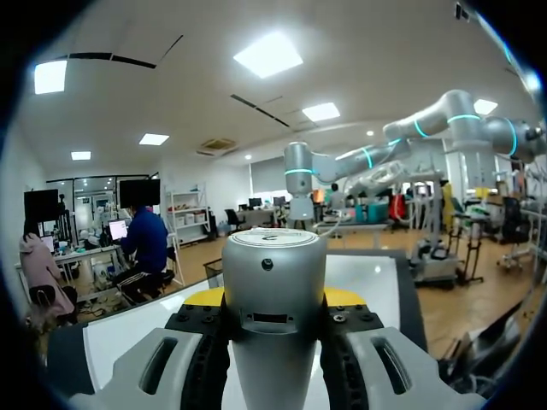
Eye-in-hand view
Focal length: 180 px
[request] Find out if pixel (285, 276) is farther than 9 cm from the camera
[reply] No
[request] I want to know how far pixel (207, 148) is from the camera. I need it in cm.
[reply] I'd say 444.2 cm.
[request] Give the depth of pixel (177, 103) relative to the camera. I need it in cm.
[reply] Approximately 210.0 cm.
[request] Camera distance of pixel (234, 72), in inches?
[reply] Approximately 67.4 in.
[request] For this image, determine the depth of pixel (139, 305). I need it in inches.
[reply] About 14.1 in from the camera.
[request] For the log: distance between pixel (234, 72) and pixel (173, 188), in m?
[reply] Approximately 3.872 m.
